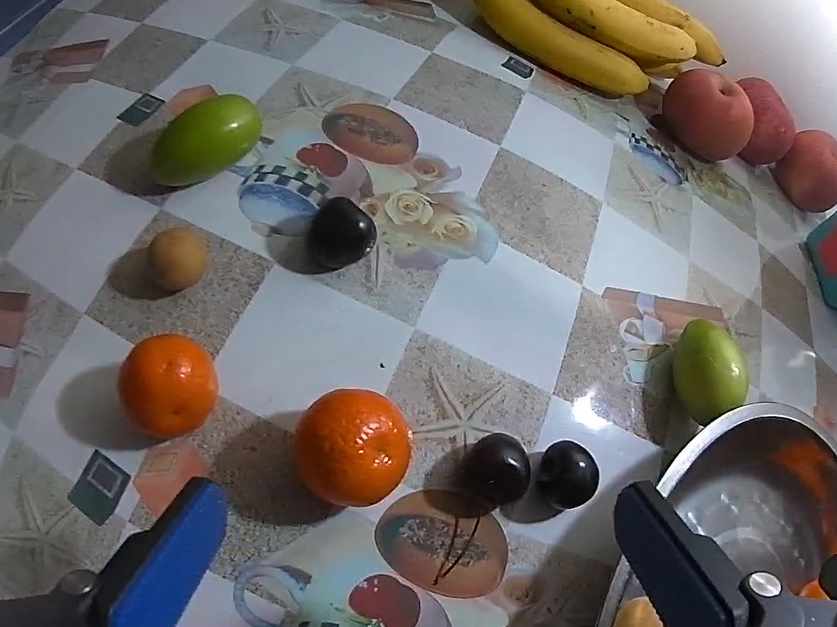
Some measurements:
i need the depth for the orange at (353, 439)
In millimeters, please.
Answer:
Around 146 mm.
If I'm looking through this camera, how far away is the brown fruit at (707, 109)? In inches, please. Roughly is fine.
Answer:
It's about 10 in away.
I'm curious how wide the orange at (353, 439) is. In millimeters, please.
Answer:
That'd be about 38 mm.
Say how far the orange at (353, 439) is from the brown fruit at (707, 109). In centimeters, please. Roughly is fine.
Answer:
Around 33 cm, point to point.
